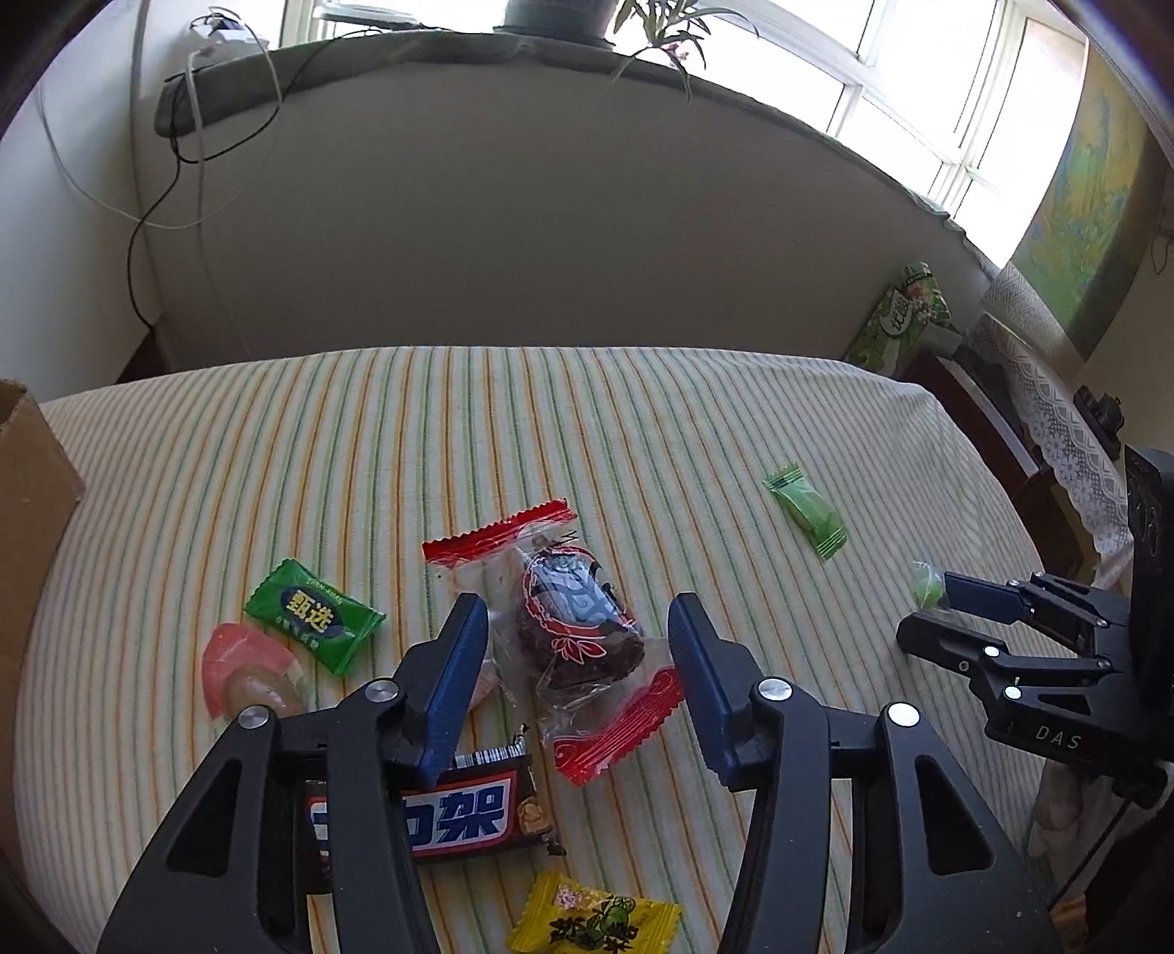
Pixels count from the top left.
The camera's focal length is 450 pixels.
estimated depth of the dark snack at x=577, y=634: 10.7 cm.
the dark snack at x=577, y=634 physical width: 2.8 cm.
